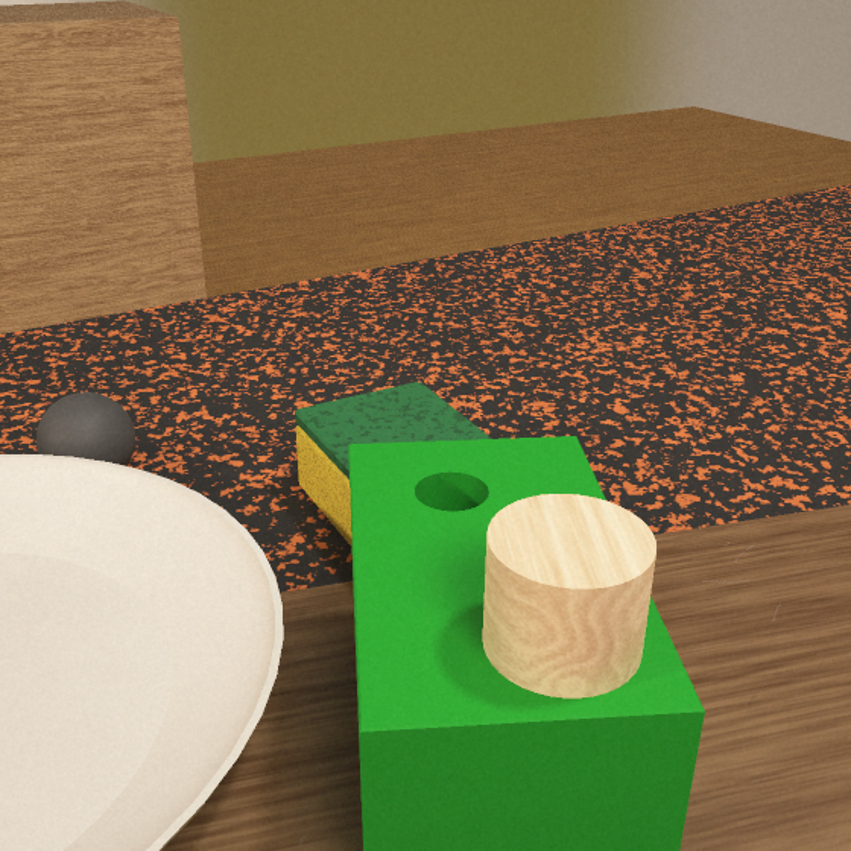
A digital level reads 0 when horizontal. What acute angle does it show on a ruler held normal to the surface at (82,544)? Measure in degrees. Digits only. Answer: 65
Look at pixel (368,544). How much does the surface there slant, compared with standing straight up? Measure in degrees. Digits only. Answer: 90
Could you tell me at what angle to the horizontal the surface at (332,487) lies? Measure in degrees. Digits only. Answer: 90
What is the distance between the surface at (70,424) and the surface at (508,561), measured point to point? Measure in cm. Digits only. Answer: 25.1
